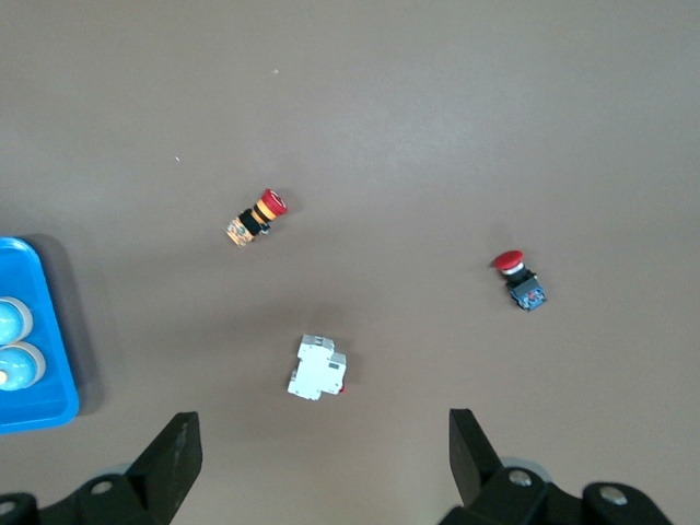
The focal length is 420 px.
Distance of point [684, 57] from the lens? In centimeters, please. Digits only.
52.5
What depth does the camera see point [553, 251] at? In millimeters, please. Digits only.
572
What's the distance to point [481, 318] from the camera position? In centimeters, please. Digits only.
59.1
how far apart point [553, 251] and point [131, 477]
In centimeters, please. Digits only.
57.3
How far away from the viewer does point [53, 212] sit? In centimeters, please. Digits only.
55.3
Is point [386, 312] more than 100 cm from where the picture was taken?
Nope
